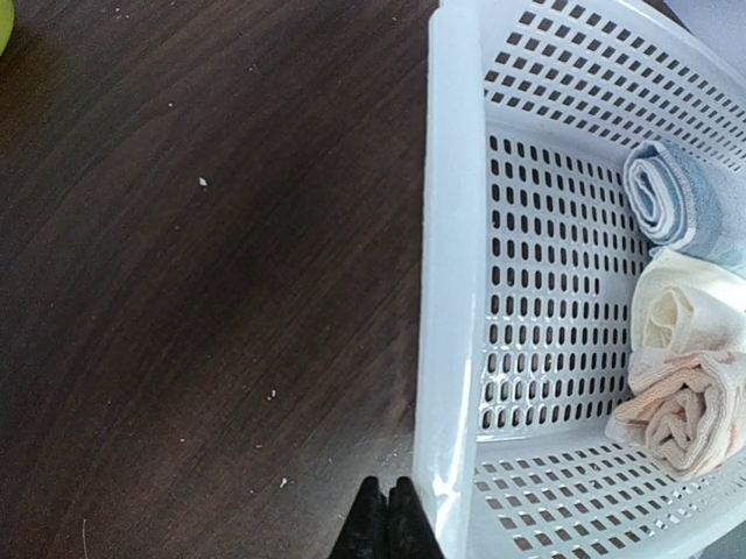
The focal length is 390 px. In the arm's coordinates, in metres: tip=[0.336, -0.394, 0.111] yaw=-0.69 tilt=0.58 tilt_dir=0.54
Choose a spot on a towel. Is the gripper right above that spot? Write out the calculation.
Towel: at (688, 410)
Where the gripper would land: (343, 419)
Error right in the image ≈ 0.186 m
Error up in the image ≈ -0.005 m, after correcting for the viewing angle (in raw pixels, the point is above the landing spot)
Image right, in the arm's axes = (cos(yaw), sin(yaw)) = (cos(-0.69), sin(-0.69)) = (0.771, -0.637)
Image up, in the arm's axes = (-sin(yaw), cos(yaw)) = (0.637, 0.771)
Move = error right * image right + error up * image up = 0.186 * (0.771, -0.637) + (-0.005) * (0.637, 0.771) = (0.140, -0.122) m
Goal = tip + move = (0.336, -0.394) + (0.140, -0.122) = (0.476, -0.516) m
Length of the move = sqrt(0.140^2 + (-0.122)^2) = 0.186 m
Lined up (within 0.02 m)? 0.186 >= 0.02, so no
